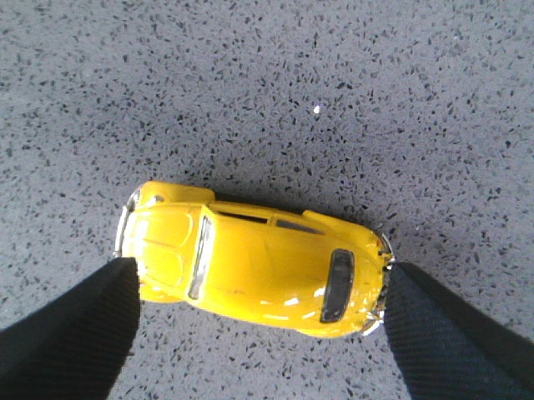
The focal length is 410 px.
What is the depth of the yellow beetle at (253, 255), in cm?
15.0
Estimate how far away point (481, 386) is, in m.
0.07
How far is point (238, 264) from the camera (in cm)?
15.0
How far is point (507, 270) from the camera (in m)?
0.18
